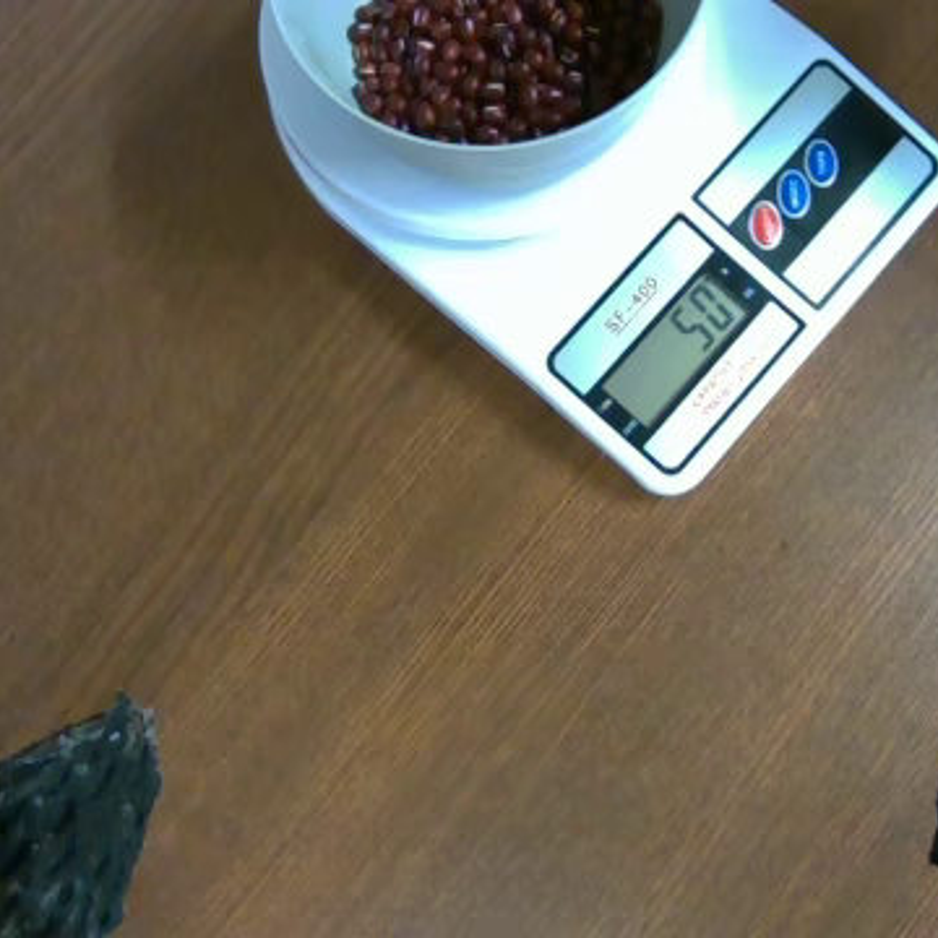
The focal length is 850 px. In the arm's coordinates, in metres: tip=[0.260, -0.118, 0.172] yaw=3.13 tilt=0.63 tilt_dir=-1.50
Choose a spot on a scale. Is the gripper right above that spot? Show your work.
Scale: pixel (650, 282)
Spot straight below the gripper: (589, 671)
Error right in the image: about 0.020 m
Error up in the image: about 0.125 m
Image right, in the arm's axes = (cos(yaw), sin(yaw)) = (cos(3.13), sin(3.13)) = (-1.000, 0.012)
Image up, in the arm's axes = (-sin(yaw), cos(yaw)) = (-0.012, -1.000)
Move = error right * image right + error up * image up = 0.020 * (-1.000, 0.012) + 0.125 * (-0.012, -1.000) = (-0.022, -0.125) m
Goal = tip + move = (0.260, -0.118) + (-0.022, -0.125) = (0.238, -0.243) m
Length of the move = sqrt((-0.022)^2 + (-0.125)^2) = 0.127 m
Lined up (within 0.02 m)? 0.127 >= 0.02, so no
